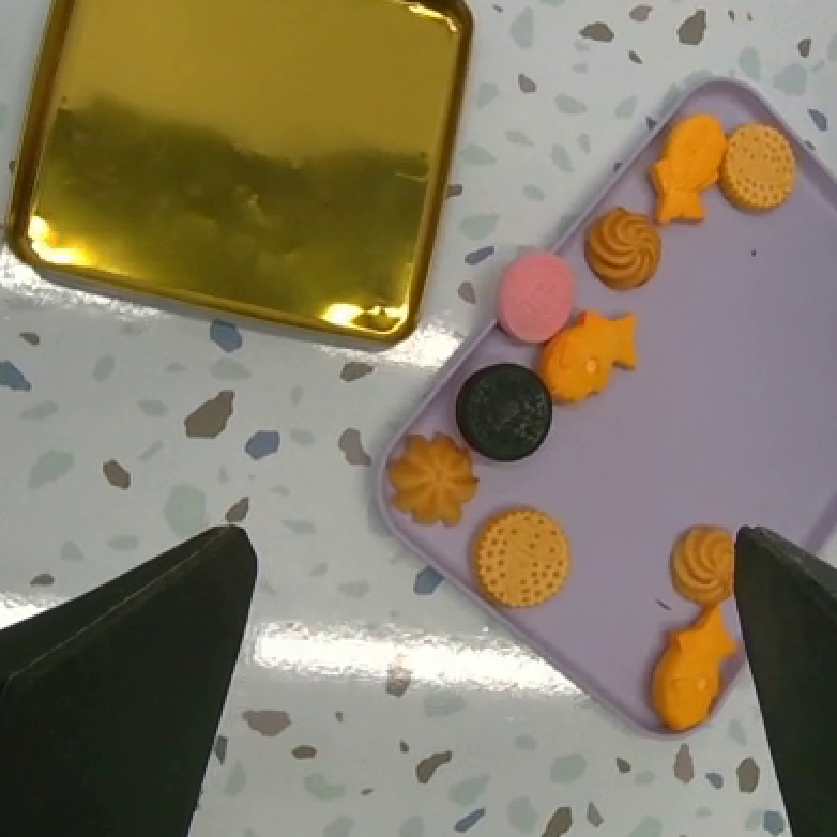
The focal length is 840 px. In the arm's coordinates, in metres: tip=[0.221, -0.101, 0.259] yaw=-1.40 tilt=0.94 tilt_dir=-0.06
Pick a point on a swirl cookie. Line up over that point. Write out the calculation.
Swirl cookie: at (619, 240)
Going straight down, the gripper lands at: (349, 489)
Offset right in the picture ≈ 0.130 m
Offset up in the picture ≈ 0.124 m
Picture right, in the arm's axes = (cos(yaw), sin(yaw)) = (cos(-1.40), sin(-1.40)) = (0.170, -0.985)
Picture up, in the arm's axes = (-sin(yaw), cos(yaw)) = (0.985, 0.170)
Move = offset right × picture right + offset up × picture up = 0.130 × (0.170, -0.985) + 0.124 × (0.985, 0.170) = (0.144, -0.107) m
New position = tip + move = (0.221, -0.101) + (0.144, -0.107) = (0.365, -0.208) m
Length of the move = √(0.144² + (-0.107)²) = 0.179 m
Already lined up (within 0.02 m)? 0.179 ≥ 0.02, so no
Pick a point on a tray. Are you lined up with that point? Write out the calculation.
Tray: at (782, 377)
Going straight down, the gripper lands at: (349, 489)
Offset right in the picture ≈ 0.236 m
Offset up in the picture ≈ 0.060 m
Picture right, in the arm's axes = (cos(yaw), sin(yaw)) = (cos(-1.40), sin(-1.40)) = (0.170, -0.985)
Picture up, in the arm's axes = (-sin(yaw), cos(yaw)) = (0.985, 0.170)
Move = offset right × picture right + offset up × picture up = 0.236 × (0.170, -0.985) + 0.060 × (0.985, 0.170) = (0.099, -0.222) m
New position = tip + move = (0.221, -0.101) + (0.099, -0.222) = (0.320, -0.323) m
Length of the move = √(0.099² + (-0.222)²) = 0.243 m
Lined up (within 0.02 m)? 0.243 ≥ 0.02, so no
